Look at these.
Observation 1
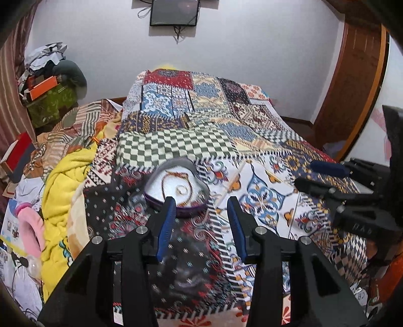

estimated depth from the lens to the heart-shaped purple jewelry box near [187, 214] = 0.22 m.
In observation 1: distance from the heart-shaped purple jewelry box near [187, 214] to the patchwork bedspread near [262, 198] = 0.15 m.
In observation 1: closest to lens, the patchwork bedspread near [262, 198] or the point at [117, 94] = The patchwork bedspread near [262, 198].
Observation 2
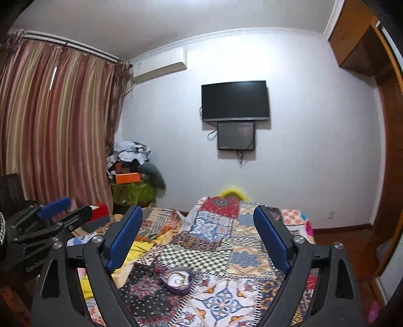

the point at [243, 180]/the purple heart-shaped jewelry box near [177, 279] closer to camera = The purple heart-shaped jewelry box near [177, 279].
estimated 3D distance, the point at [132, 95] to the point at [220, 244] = 2.28 m.
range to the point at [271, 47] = 1.28 m.
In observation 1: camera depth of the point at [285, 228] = 0.23 m.
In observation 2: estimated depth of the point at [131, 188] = 1.62 m.
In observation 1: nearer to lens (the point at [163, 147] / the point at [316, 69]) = The point at [163, 147].
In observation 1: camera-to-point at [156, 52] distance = 1.10 m.
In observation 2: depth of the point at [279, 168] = 1.46 m.
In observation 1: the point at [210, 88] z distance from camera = 0.70 m.
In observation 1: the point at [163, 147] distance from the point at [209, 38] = 1.34 m.
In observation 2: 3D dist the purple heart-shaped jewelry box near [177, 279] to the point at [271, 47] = 2.17 m.
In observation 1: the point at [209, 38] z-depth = 1.07 m.
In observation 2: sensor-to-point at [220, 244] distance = 0.67 m.
